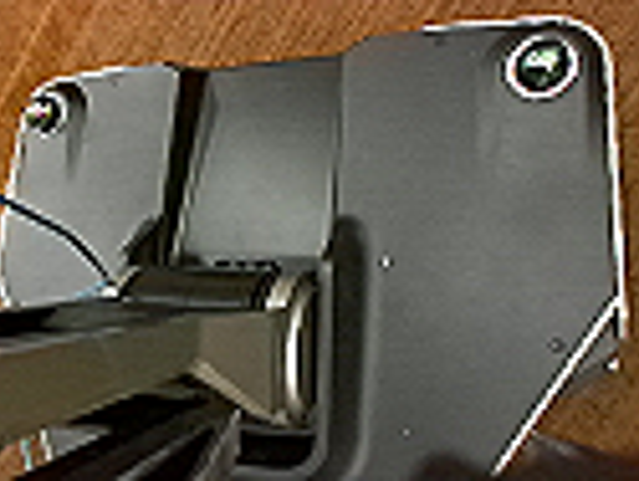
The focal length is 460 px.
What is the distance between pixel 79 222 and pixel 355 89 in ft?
1.11

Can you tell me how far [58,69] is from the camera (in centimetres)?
89.1

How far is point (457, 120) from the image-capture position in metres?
0.40

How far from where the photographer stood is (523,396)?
13.95 inches

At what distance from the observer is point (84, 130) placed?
1.760 ft

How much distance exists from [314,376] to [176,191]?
26.6 cm

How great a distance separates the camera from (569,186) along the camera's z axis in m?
0.37

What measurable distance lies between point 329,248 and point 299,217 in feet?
0.33

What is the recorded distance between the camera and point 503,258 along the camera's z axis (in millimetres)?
376

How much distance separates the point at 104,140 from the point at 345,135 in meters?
0.29

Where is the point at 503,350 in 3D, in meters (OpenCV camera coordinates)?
(0.143, 0.086, 0.364)

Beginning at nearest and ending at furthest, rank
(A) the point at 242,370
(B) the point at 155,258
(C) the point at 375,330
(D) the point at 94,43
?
(A) the point at 242,370
(C) the point at 375,330
(B) the point at 155,258
(D) the point at 94,43

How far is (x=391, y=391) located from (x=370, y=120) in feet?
0.78

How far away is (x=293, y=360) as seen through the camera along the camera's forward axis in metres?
0.33

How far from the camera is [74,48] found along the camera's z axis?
34.56 inches

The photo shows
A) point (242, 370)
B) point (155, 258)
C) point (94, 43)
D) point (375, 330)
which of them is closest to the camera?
point (242, 370)

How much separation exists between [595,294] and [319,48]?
0.55 m

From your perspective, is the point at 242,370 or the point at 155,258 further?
the point at 155,258

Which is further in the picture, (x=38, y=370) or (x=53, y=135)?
(x=53, y=135)

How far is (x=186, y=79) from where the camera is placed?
20.35 inches

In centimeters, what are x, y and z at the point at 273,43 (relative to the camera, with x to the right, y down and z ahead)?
(-7.6, -32.4, 75.6)

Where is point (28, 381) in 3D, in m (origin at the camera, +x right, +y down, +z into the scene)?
(-0.102, 0.049, 0.160)
